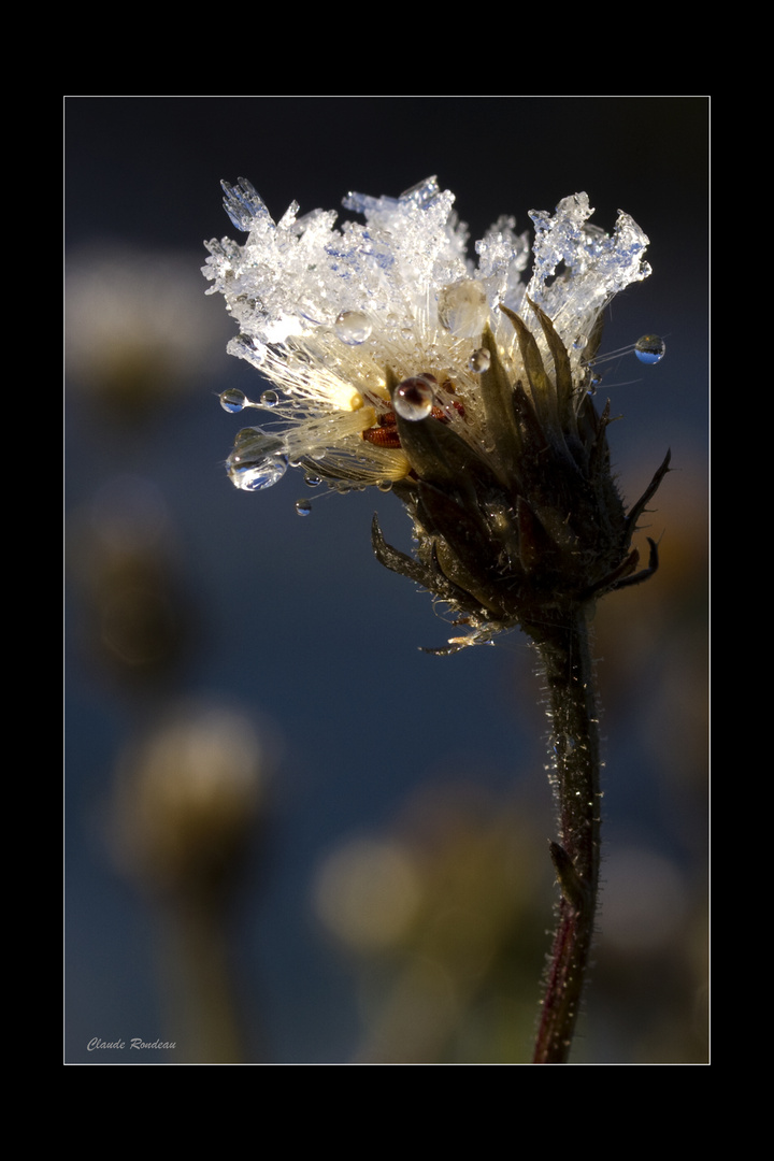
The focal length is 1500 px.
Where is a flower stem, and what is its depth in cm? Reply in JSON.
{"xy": [571, 827], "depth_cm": 5.3}
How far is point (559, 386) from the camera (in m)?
0.053
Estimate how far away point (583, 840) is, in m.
0.053
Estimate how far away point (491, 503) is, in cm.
5.2
